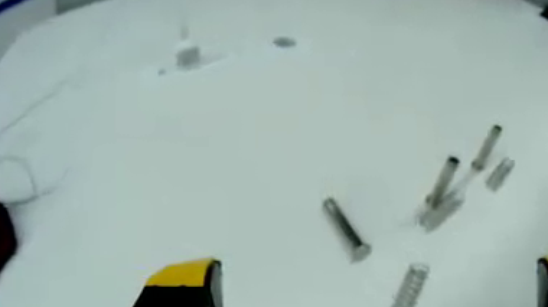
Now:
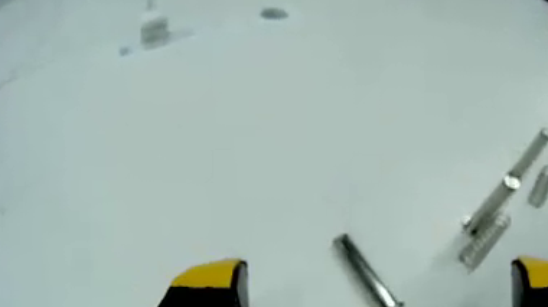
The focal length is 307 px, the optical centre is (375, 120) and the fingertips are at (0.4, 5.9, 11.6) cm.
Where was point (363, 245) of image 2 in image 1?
[345, 207]
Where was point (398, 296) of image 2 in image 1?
[369, 242]
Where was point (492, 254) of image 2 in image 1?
[449, 221]
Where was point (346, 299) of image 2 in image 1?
[329, 247]
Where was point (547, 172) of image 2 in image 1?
[506, 162]
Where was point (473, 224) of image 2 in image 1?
[433, 197]
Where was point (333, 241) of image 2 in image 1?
[323, 203]
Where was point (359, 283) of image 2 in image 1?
[341, 233]
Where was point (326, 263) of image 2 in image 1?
[318, 218]
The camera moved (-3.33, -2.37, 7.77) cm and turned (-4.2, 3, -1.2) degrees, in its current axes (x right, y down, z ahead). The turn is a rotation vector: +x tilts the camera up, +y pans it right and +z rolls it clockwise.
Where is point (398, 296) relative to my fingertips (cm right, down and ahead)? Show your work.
Match in image 1: (369, 242)
Lens distortion: too large to triangulate
Depth by eye ≈ 16.4 cm
Right of the camera ≈ 1.4 cm
Down from the camera ≈ 10.6 cm
From the fingertips = (right, down, depth) - fingertips = (1.4, 10.6, 16.4) - (0.4, 5.9, 11.6) = (1.0, 4.7, 4.8) cm
Would the fingertips close on that exact spot? no
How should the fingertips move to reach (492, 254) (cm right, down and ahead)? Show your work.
Match in image 1: (449, 221)
Lens distortion: too large to triangulate
Depth by eye ≈ 19.9 cm
Right of the camera ≈ 8.6 cm
Down from the camera ≈ 9.8 cm
From the fingertips = (right, down, depth) - fingertips = (8.6, 9.8, 19.9) - (0.4, 5.9, 11.6) = (8.2, 3.9, 8.3) cm
Would the fingertips close on that exact spot? no
